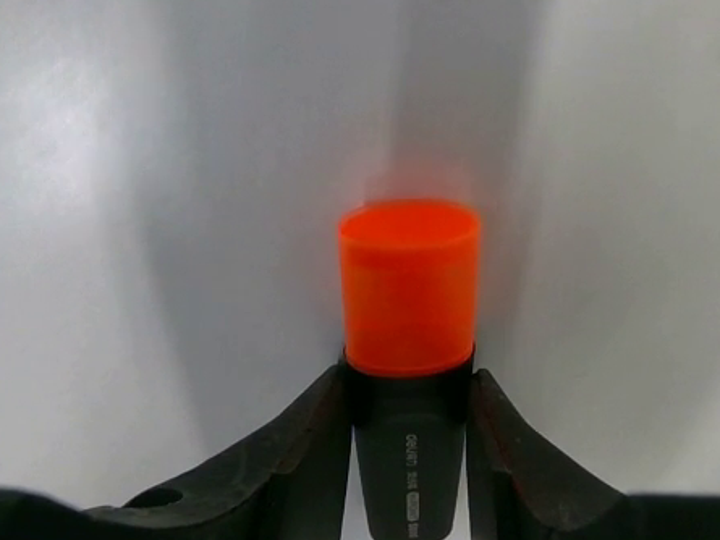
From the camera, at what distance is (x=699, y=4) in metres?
0.10

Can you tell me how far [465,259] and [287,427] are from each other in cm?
4.3

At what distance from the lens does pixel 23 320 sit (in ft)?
0.46

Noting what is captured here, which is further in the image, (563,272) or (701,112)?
(563,272)

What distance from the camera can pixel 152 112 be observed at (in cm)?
11.2

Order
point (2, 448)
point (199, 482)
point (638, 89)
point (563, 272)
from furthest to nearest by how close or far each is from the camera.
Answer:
point (2, 448), point (563, 272), point (638, 89), point (199, 482)

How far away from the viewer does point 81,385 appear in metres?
0.15

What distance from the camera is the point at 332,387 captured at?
128mm

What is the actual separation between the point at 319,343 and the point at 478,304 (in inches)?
1.42

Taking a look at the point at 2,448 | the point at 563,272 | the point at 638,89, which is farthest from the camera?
the point at 2,448

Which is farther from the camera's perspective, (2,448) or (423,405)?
(2,448)

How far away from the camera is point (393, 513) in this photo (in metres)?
0.16

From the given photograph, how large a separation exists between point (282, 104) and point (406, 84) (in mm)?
21

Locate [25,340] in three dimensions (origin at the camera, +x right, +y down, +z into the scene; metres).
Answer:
(-0.072, 0.015, 0.145)

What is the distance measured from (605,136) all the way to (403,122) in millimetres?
36

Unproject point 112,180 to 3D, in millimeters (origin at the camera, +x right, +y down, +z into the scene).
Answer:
(-44, -16, 120)

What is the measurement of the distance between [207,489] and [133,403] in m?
0.09

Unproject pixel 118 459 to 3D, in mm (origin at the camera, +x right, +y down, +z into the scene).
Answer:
(-62, 49, 169)

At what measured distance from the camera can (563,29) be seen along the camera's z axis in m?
0.10

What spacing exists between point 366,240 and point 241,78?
3.3cm

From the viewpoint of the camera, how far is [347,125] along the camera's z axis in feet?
0.37

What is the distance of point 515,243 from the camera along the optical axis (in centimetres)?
12.4

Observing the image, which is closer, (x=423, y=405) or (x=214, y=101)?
(x=214, y=101)
